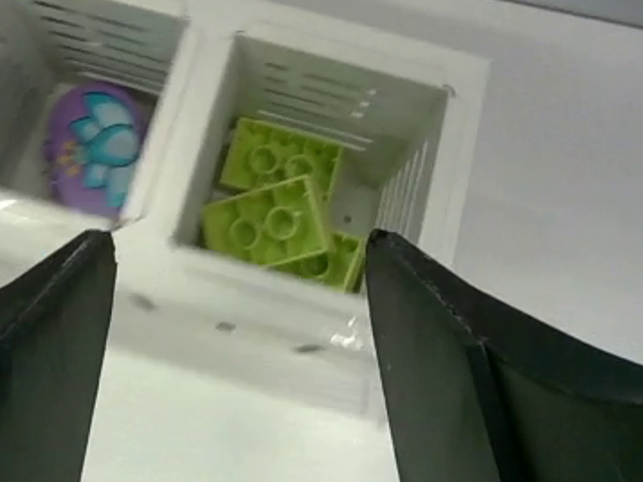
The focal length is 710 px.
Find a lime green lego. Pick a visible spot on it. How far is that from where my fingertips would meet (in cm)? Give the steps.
Where the fingertips would meet: pixel (237, 245), depth ≈ 14.9 cm
Lime green lego: pixel (272, 225), depth ≈ 28.9 cm
Forward = object depth - fingertip depth = 28.9 - 14.9 = 14.0 cm
Right of the fingertips ≈ 1.5 cm
Down from the fingertips ≈ 1.1 cm
Distance = √(forward² + right² + down²) = √(14.0² + 1.5² + 1.1²) = 14.1 cm
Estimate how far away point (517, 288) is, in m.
0.346
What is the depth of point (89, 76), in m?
0.321
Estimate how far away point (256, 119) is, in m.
0.307
